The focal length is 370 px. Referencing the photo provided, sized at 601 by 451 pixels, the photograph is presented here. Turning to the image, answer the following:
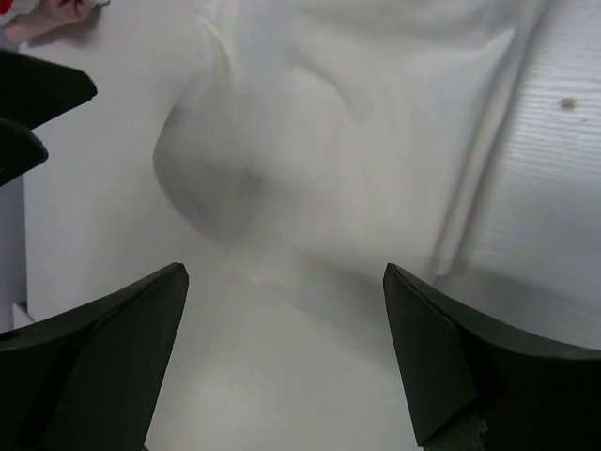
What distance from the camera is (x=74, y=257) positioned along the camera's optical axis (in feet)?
1.758

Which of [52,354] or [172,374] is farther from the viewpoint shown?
[172,374]

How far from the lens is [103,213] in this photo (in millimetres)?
465

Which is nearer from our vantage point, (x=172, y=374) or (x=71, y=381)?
(x=71, y=381)

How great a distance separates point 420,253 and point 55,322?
200 millimetres

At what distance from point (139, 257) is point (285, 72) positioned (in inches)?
11.01

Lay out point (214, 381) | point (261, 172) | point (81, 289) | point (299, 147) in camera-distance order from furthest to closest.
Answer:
point (81, 289) > point (214, 381) > point (261, 172) > point (299, 147)

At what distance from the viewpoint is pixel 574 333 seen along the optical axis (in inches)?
7.50

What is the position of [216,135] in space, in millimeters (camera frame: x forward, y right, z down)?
(327, -75, -85)

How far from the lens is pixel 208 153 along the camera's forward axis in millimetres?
336

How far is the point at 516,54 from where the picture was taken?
18.8 centimetres

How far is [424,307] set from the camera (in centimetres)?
10.2

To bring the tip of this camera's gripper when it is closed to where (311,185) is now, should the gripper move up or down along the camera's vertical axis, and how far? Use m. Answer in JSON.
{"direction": "up", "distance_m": 0.051}

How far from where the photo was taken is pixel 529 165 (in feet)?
0.631

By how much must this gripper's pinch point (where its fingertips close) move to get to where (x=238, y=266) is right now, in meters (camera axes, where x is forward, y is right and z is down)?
(0.183, -0.049, 0.015)

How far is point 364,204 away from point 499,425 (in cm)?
19.3

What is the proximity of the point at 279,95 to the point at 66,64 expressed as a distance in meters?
0.365

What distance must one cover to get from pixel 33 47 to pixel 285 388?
58.2cm

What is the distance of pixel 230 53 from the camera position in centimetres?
30.3

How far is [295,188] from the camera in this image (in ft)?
0.934

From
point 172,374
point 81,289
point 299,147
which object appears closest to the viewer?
point 299,147

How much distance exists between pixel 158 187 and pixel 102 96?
14.7 centimetres

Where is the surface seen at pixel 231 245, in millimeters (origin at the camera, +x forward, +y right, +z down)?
(334, -63, 13)

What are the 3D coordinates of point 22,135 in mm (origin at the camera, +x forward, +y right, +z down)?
(115, -88, -30)

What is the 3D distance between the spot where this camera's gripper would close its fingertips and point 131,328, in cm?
6.4

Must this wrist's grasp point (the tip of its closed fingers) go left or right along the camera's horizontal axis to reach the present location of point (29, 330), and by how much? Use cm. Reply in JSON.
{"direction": "left", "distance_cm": 5.3}

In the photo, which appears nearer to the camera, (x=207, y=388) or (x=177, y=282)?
(x=177, y=282)
